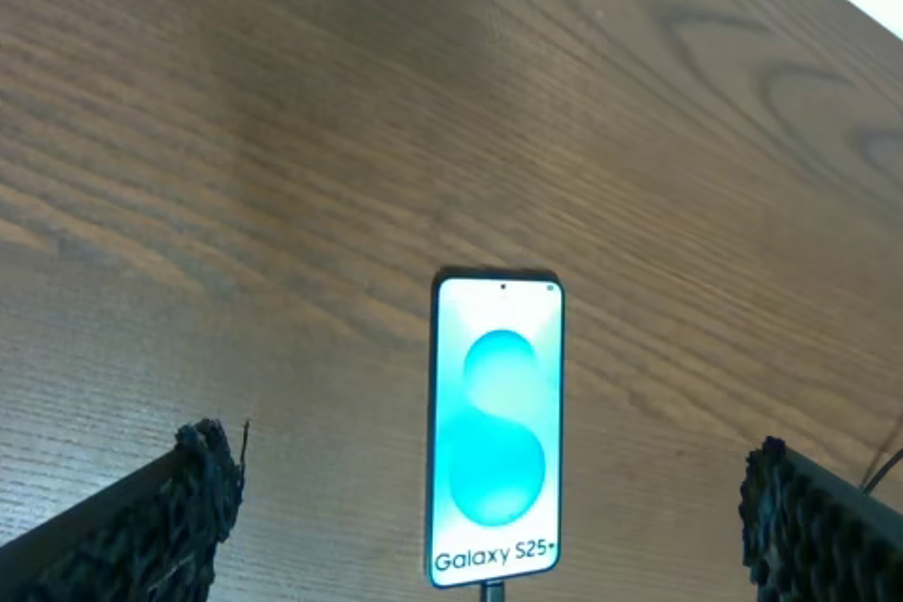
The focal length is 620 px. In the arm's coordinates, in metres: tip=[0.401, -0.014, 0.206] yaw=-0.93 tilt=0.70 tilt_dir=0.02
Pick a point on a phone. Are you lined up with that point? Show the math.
Phone: at (495, 404)
Where the gripper would land if lowered vertically: (286, 374)
Gap right in the picture ≈ 0.104 m
Gap up in the picture ≈ -0.018 m
Picture right, in the arm's axes = (cos(yaw), sin(yaw)) = (cos(-0.93), sin(-0.93)) = (0.598, -0.802)
Picture up, in the arm's axes = (-sin(yaw), cos(yaw)) = (0.802, 0.598)
Move = gap right · picture right + gap up · picture up = 0.104 · (0.598, -0.802) + (-0.018) · (0.802, 0.598) = (0.048, -0.094) m
New position = tip + move = (0.401, -0.014) + (0.048, -0.094) = (0.449, -0.108) m
Distance to move = √(0.048² + (-0.094)²) = 0.106 m
Lined up (within 0.02 m)? 0.106 ≥ 0.02, so no
